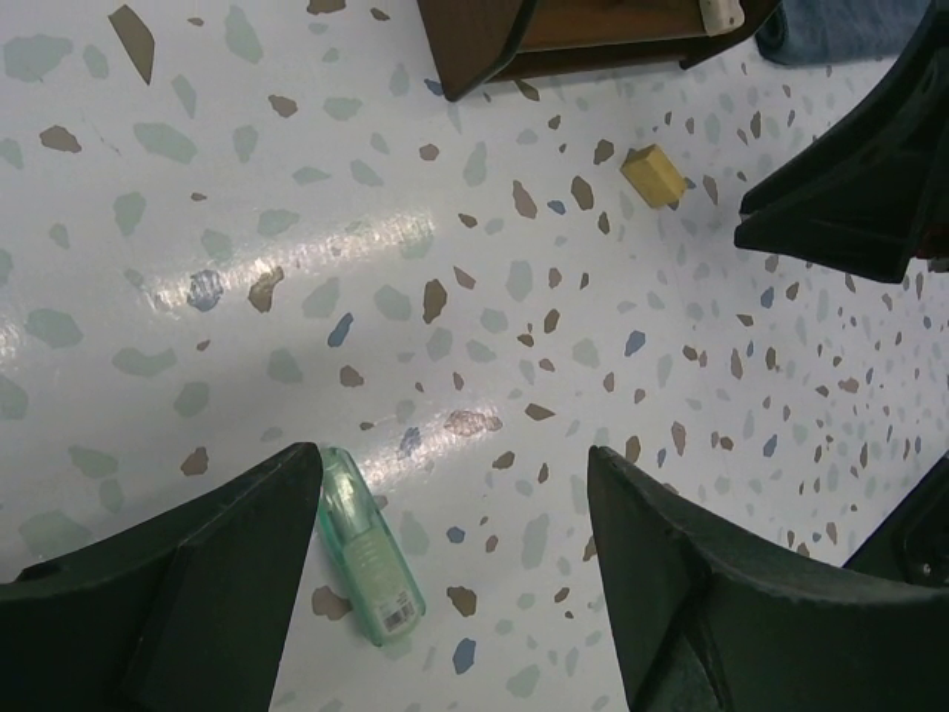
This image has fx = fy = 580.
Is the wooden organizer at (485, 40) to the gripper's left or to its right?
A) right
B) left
A
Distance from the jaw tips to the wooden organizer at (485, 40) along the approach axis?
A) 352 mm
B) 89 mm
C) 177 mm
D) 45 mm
C
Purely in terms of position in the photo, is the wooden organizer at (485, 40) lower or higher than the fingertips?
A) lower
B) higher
B
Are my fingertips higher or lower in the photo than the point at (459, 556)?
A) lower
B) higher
B
